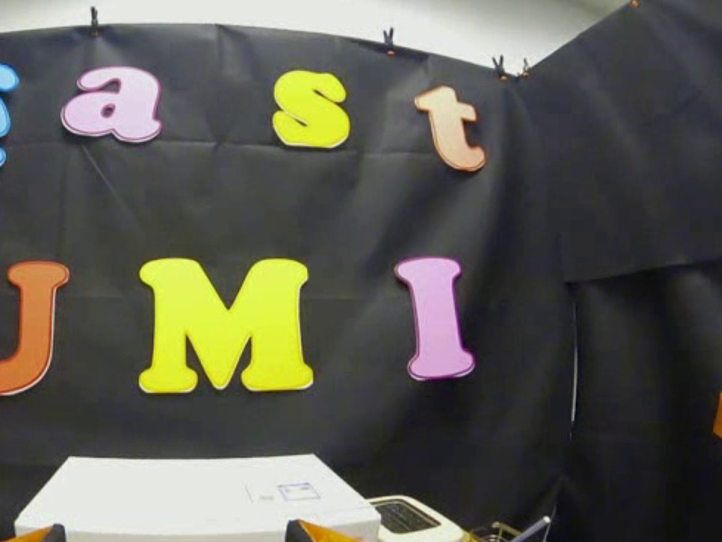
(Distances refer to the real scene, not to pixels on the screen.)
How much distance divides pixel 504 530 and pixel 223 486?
1.541 feet

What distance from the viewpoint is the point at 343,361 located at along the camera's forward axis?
0.904 metres

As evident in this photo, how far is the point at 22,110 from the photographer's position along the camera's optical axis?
765 mm

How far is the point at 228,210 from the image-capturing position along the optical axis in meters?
0.905

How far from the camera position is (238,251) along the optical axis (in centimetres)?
89.1

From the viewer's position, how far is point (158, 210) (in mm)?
847

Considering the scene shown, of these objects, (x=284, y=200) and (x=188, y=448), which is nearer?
(x=188, y=448)

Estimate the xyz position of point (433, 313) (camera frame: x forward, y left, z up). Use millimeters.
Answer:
(988, -155, -97)

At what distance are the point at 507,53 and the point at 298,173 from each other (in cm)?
87.2

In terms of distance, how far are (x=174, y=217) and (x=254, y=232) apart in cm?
16.1

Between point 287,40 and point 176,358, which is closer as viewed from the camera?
point 176,358

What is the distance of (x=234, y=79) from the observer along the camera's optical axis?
38.79 inches

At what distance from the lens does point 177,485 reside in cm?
48.4

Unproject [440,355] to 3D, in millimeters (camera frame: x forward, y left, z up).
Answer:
(973, -174, -191)

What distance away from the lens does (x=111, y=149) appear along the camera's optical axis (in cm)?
83.2

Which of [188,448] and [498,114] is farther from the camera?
[498,114]

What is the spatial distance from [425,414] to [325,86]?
86.3cm

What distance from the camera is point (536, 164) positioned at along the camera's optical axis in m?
1.170

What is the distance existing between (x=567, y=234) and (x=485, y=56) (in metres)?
0.624

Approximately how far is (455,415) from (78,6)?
1.453 metres

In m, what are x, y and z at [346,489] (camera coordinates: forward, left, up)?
(0.517, 0.000, -0.293)

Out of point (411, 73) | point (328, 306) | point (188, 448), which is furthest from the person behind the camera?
point (411, 73)

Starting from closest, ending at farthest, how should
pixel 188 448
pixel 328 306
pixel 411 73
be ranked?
pixel 188 448 → pixel 328 306 → pixel 411 73
